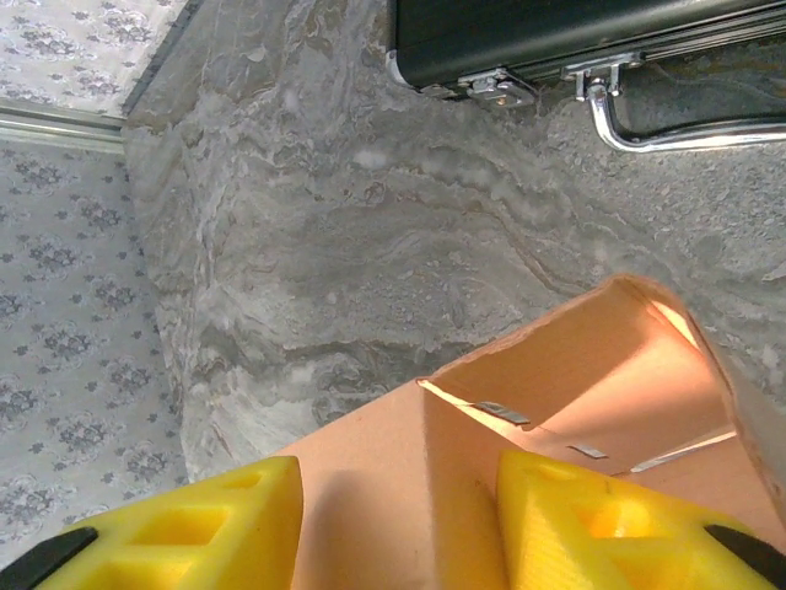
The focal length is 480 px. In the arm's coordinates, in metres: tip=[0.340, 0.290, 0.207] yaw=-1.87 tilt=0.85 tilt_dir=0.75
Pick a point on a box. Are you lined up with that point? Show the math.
Box: pixel (402, 513)
Spot straight below the gripper: (400, 477)
Gap right in the picture ≈ 0.006 m
Gap up in the picture ≈ -0.003 m
Picture right, in the arm's axes = (cos(yaw), sin(yaw)) = (cos(-1.87), sin(-1.87)) = (-0.295, -0.956)
Picture up, in the arm's axes = (-sin(yaw), cos(yaw)) = (0.956, -0.295)
Move = gap right × picture right + gap up × picture up = 0.006 × (-0.295, -0.956) + (-0.003) × (0.956, -0.295) = (-0.005, -0.005) m
Target = tip + move = (0.340, 0.290) + (-0.005, -0.005) = (0.335, 0.285) m
Distance to move = √((-0.005)² + (-0.005)²) = 0.007 m
Lined up (within 0.02 m)? 0.007 < 0.02, so yes
